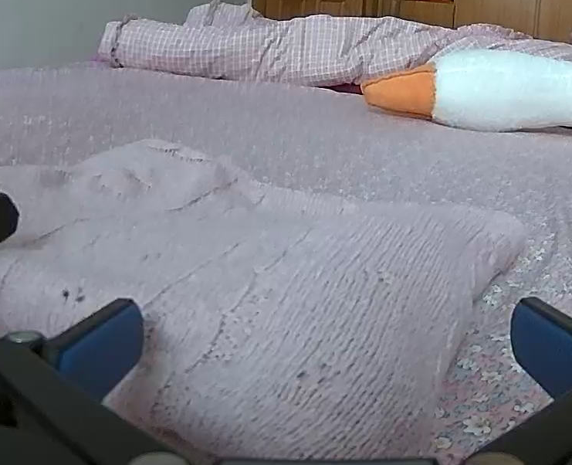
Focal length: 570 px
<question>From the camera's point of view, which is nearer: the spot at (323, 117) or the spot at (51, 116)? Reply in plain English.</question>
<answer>From the camera's viewpoint, the closer of the spot at (323, 117) and the spot at (51, 116) is the spot at (51, 116).</answer>
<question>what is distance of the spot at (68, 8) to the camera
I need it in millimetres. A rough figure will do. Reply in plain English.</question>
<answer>The camera is separated from the spot at (68, 8) by 2394 millimeters.</answer>
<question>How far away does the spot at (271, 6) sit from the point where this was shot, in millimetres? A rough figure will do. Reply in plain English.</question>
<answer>Relative to the camera, the spot at (271, 6) sits at a depth of 3601 millimeters.</answer>
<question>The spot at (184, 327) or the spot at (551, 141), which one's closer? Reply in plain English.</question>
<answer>Between the spot at (551, 141) and the spot at (184, 327), the one that comes first in depth is the spot at (184, 327).</answer>
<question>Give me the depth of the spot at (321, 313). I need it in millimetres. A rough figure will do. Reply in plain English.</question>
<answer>Relative to the camera, the spot at (321, 313) sits at a depth of 166 millimeters.</answer>
